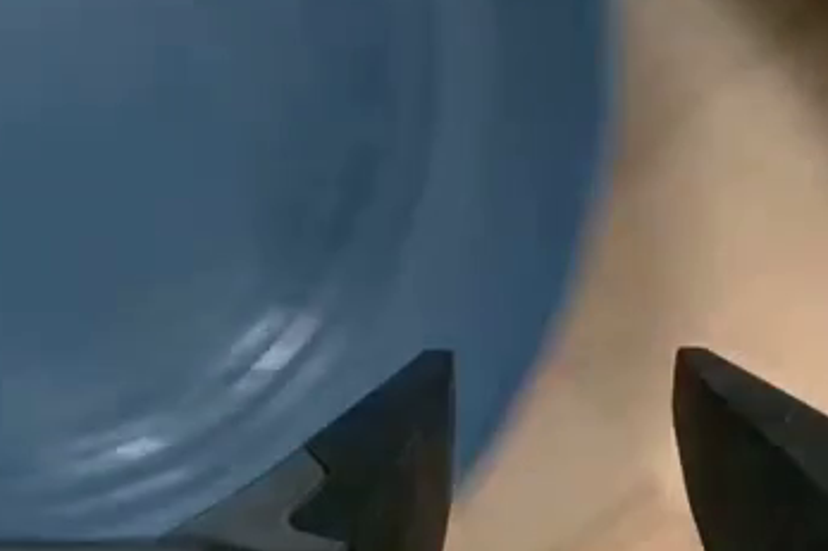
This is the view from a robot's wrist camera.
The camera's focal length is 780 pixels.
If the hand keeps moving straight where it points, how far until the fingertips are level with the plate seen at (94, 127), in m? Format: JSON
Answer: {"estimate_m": 0.042}
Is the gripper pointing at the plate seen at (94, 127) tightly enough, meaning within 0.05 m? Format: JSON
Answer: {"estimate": false}
